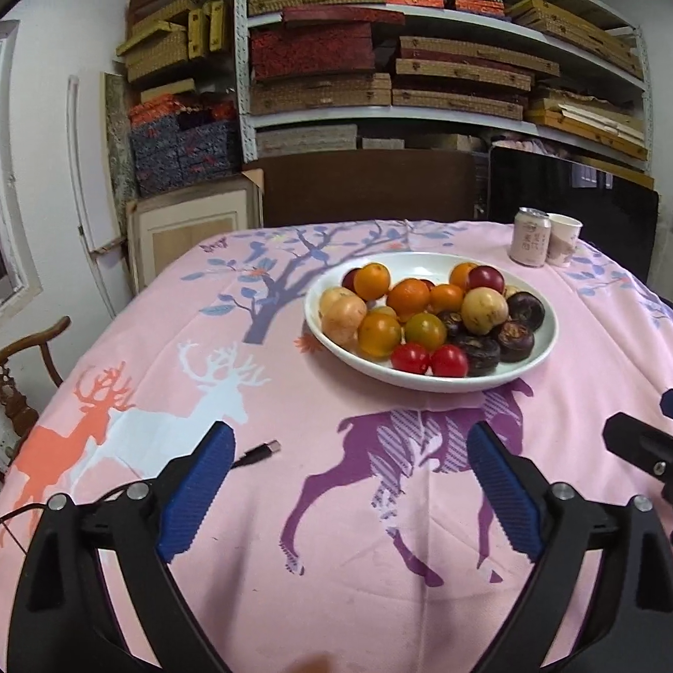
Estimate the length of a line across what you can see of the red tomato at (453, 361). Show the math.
Physical size ≈ 2.8 cm
Edge pixels: (430, 361), (467, 361)
Size in pixels = 467 - 430 = 37 px
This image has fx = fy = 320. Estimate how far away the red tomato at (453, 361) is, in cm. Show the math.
Distance = focal length * physical size / size in pixels = 320 * 2.8 / 37 = 24.2 cm
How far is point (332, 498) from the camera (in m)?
0.180
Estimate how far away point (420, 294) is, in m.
0.297
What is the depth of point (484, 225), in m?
0.623
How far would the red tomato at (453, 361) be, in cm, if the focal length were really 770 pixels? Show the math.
Distance = focal length * physical size / size in pixels = 770 * 2.8 / 37 = 58.3 cm
